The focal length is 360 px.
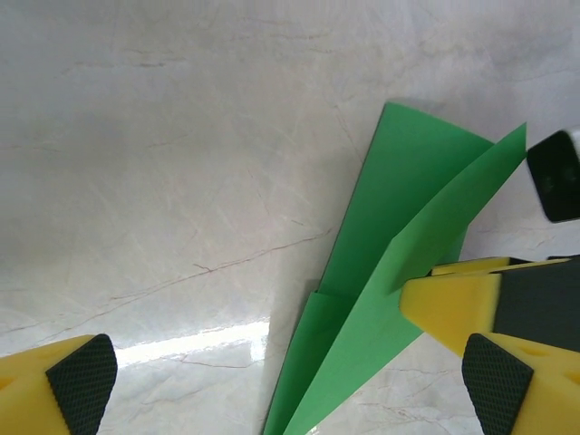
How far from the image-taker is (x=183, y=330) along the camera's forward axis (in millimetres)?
146

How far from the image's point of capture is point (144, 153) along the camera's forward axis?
127 mm

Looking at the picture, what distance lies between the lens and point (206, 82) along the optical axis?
13.3 centimetres

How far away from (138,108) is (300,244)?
8.8 centimetres

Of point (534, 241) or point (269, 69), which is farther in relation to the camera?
point (534, 241)

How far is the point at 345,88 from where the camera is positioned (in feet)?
0.54

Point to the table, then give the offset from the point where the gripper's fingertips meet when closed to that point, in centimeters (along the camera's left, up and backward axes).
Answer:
(163, 181), offset (4.6, 4.9, -3.9)

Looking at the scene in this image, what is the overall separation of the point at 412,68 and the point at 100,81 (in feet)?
0.48

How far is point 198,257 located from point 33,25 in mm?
92

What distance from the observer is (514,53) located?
0.22 meters

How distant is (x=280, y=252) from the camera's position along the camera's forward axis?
0.531 feet

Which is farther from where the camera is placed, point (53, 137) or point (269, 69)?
point (269, 69)

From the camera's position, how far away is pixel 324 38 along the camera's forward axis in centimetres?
15.4

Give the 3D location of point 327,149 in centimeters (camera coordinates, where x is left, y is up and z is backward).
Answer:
(-2.0, 3.2, -16.5)

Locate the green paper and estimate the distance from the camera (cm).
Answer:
(399, 190), 18.1 cm

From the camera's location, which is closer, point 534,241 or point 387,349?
point 387,349

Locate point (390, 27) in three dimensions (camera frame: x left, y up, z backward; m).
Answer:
(-0.051, 0.092, -0.170)

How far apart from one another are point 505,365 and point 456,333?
2.19 inches

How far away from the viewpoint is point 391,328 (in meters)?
0.17
